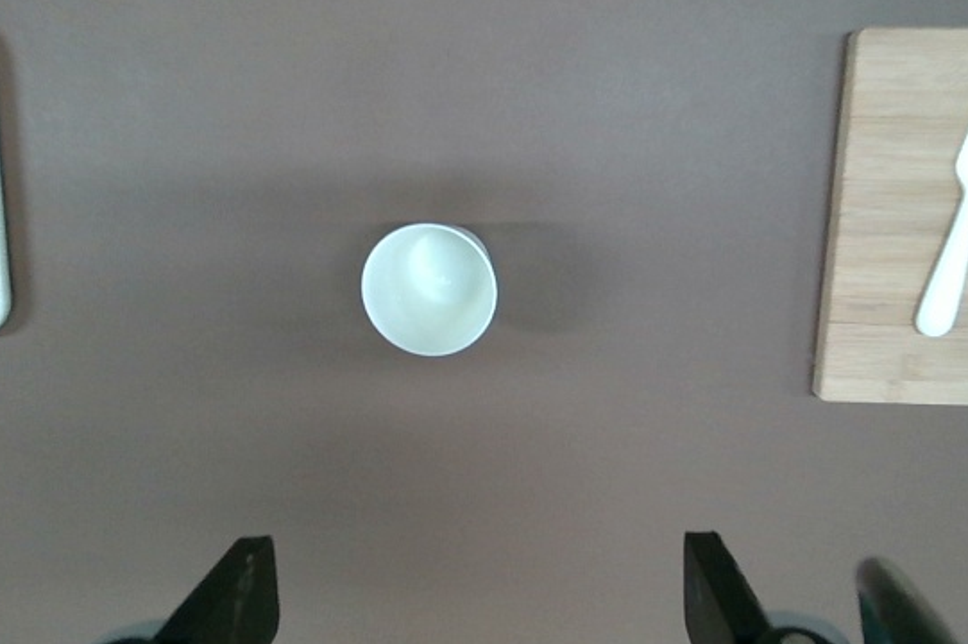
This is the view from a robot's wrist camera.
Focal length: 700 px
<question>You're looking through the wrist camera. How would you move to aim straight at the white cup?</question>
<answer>left: 5.2 cm and up: 3.6 cm</answer>
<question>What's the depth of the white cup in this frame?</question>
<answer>46.4 cm</answer>
